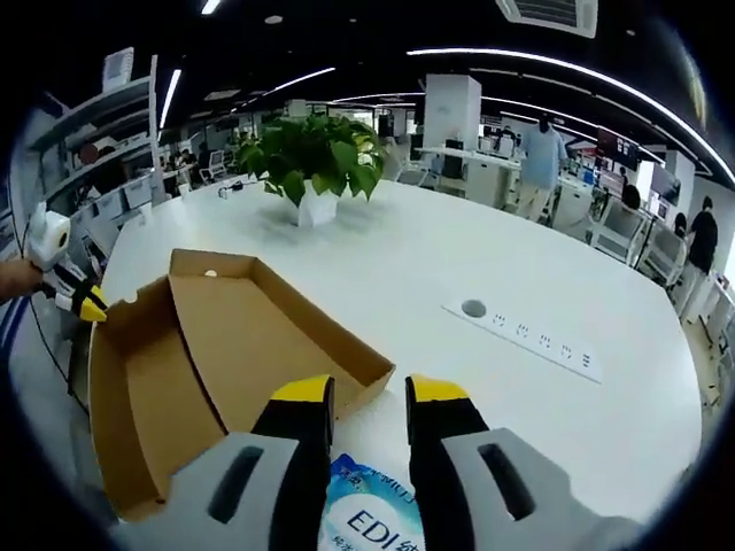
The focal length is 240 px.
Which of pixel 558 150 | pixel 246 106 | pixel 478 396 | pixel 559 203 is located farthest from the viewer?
pixel 246 106

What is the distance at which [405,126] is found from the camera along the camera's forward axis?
17.111ft

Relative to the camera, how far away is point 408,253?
486mm

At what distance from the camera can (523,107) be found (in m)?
3.970

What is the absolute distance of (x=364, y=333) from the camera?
0.310 m

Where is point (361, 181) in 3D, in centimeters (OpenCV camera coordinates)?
(-1.7, -19.7, 50.8)

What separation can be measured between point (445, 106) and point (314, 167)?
5205 millimetres

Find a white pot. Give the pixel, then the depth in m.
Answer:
(318,209), 0.588 m

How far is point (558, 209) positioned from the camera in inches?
77.82

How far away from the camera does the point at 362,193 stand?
85.2cm

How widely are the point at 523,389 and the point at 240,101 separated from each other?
751.6 cm

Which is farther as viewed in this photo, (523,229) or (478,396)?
(523,229)

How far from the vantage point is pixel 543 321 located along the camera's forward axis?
1.017 feet

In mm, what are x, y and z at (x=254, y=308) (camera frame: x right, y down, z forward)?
(-154, 50, 297)

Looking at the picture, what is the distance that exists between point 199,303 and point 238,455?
10.22 inches

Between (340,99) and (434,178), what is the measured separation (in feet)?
11.955

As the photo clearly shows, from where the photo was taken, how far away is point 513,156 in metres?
3.844

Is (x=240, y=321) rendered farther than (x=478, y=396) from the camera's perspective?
Yes
